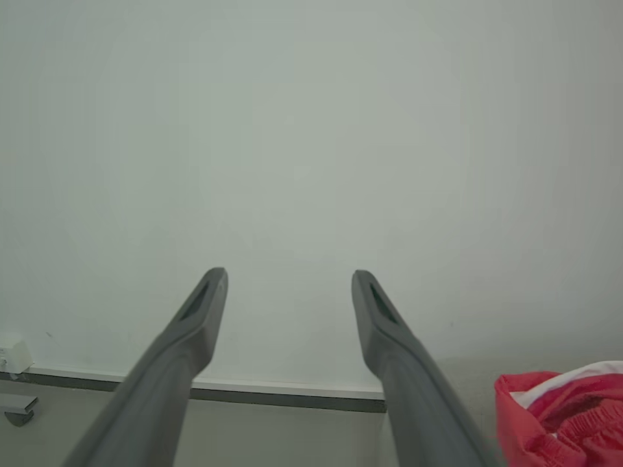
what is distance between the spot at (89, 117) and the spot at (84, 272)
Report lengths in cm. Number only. 36.0
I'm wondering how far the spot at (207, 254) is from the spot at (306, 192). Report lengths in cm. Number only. 25.6
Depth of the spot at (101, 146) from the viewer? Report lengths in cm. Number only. 63.2
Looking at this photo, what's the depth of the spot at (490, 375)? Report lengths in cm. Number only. 68.5
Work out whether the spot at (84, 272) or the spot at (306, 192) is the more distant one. spot at (84, 272)
